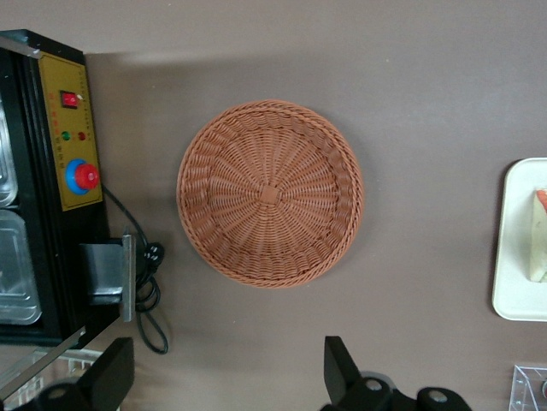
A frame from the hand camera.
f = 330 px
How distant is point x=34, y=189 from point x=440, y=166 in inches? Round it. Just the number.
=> 24
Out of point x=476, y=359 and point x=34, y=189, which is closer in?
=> point x=34, y=189
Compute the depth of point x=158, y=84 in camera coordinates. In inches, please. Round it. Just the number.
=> 22
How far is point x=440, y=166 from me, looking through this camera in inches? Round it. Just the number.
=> 21
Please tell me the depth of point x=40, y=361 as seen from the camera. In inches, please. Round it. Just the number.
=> 18
